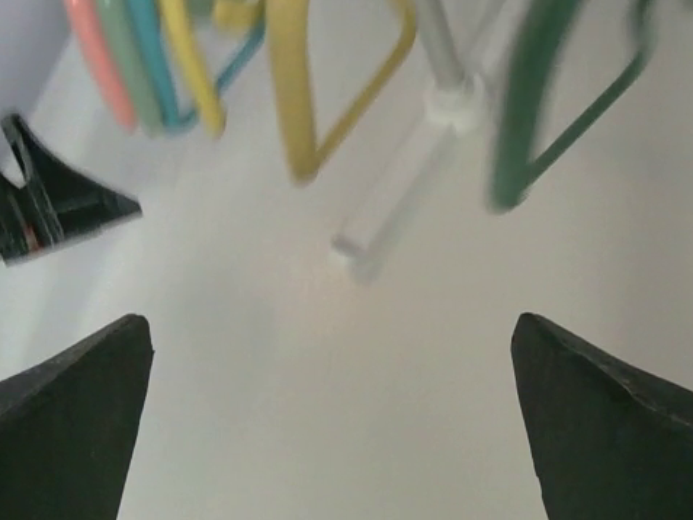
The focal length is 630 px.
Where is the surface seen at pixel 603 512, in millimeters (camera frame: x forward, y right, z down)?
(100, 41, 40)

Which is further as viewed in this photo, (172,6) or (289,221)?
(289,221)

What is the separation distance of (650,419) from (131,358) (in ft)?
0.32

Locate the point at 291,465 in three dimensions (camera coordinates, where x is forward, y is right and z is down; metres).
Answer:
(0.514, -0.045, 0.168)

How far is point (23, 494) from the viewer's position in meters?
0.09

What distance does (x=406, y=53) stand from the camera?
0.61 metres

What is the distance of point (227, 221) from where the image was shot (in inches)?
24.85

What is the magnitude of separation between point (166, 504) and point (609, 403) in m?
0.52

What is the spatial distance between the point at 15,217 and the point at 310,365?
0.26 m

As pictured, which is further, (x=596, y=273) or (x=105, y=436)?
(x=596, y=273)

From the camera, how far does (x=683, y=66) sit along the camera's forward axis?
0.51 metres

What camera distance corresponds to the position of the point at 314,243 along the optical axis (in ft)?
1.91

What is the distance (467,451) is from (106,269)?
1.386 ft

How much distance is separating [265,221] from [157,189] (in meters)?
0.15

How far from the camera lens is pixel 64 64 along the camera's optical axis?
83.8 centimetres

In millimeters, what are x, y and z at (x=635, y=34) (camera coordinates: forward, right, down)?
(539, 250, -195)

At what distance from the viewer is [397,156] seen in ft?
1.85

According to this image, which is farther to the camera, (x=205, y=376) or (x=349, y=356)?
(x=205, y=376)

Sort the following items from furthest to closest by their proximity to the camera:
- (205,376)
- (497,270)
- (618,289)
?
(205,376)
(497,270)
(618,289)

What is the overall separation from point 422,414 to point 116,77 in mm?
374

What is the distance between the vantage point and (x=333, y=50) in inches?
26.05

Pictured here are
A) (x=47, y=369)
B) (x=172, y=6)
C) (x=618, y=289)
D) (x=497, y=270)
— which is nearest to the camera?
(x=47, y=369)

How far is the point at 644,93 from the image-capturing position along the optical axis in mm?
516
